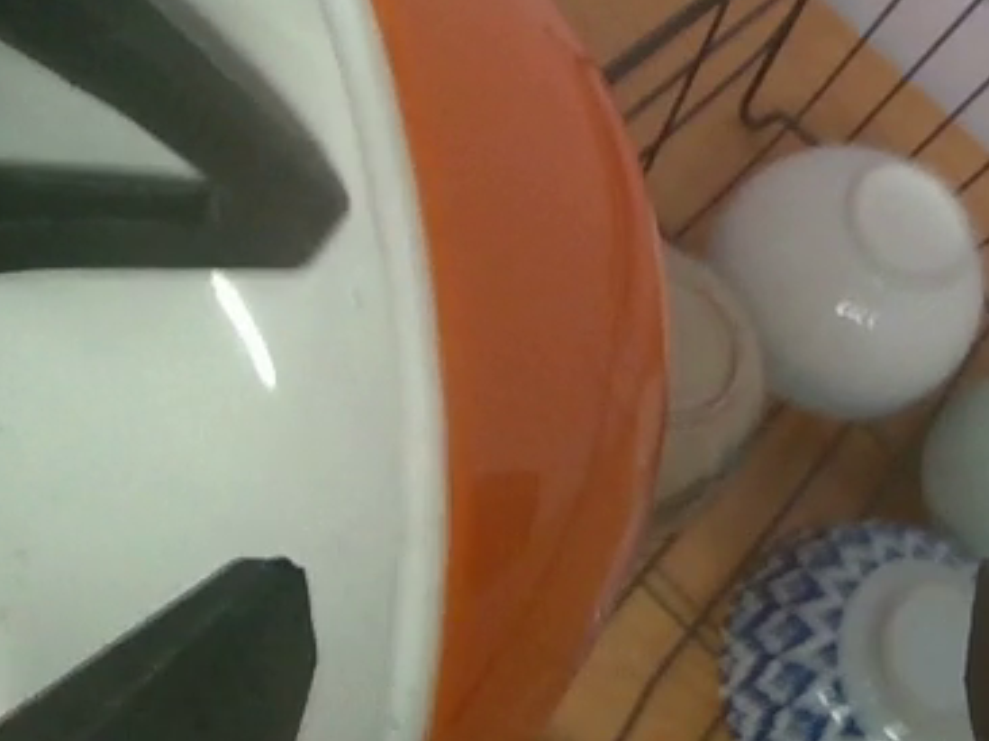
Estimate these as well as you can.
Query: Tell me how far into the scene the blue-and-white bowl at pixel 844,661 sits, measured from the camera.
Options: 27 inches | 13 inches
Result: 13 inches
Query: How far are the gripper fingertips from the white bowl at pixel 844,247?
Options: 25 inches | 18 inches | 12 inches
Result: 12 inches
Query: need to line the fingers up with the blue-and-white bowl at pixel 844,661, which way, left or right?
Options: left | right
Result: right
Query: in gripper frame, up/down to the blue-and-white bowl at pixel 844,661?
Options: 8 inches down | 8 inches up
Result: 8 inches down
